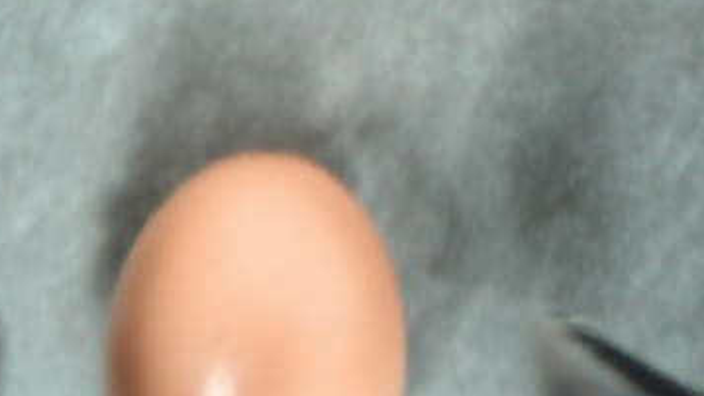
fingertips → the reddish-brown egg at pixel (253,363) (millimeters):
11
